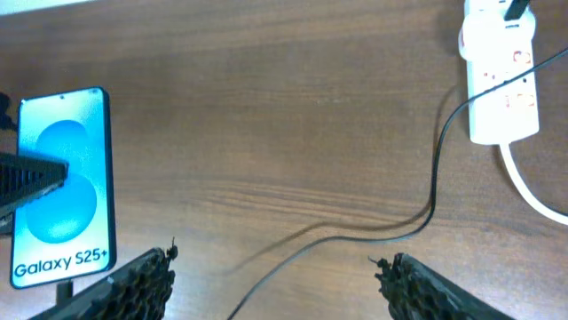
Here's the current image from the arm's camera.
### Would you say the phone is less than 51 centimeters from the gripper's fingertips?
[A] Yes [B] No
[A] Yes

